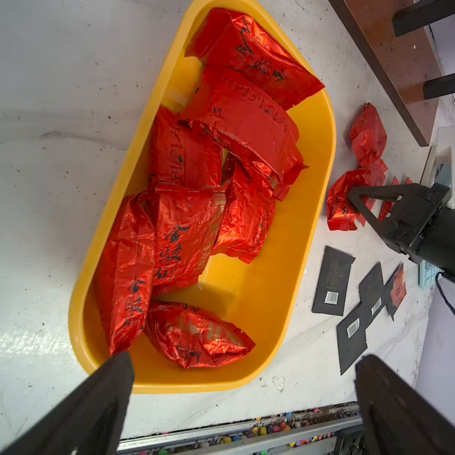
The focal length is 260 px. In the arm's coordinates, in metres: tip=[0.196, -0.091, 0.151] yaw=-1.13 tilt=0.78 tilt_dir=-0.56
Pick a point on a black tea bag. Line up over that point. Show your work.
Black tea bag: pixel (330, 292)
Spot straight below the gripper: (135, 281)
Error right in the picture ≈ 0.266 m
Error up in the picture ≈ -0.066 m
Picture right, in the arm's axes = (cos(yaw), sin(yaw)) = (cos(-1.13), sin(-1.13)) = (0.427, -0.904)
Picture up, in the arm's axes = (-sin(yaw), cos(yaw)) = (0.904, 0.427)
Move = error right × picture right + error up × picture up = 0.266 × (0.427, -0.904) + (-0.066) × (0.904, 0.427) = (0.054, -0.269) m
Goal = tip + move = (0.196, -0.091) + (0.054, -0.269) = (0.250, -0.360) m
Distance to move = √(0.054² + (-0.269)²) = 0.274 m
Lined up before the move (within 0.02 m)? 0.274 ≥ 0.02, so no
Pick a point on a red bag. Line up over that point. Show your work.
Red bag: pixel (232, 43)
Spot straight below the gripper: (135, 281)
Error right in the picture ≈ 0.057 m
Error up in the picture ≈ 0.165 m
Picture right, in the arm's axes = (cos(yaw), sin(yaw)) = (cos(-1.13), sin(-1.13)) = (0.427, -0.904)
Picture up, in the arm's axes = (-sin(yaw), cos(yaw)) = (0.904, 0.427)
Move = error right × picture right + error up × picture up = 0.057 × (0.427, -0.904) + 0.165 × (0.904, 0.427) = (0.173, 0.019) m
Goal = tip + move = (0.196, -0.091) + (0.173, 0.019) = (0.369, -0.072) m
Distance to move = √(0.173² + 0.019²) = 0.174 m
Lined up before the move (within 0.02 m)? 0.174 ≥ 0.02, so no
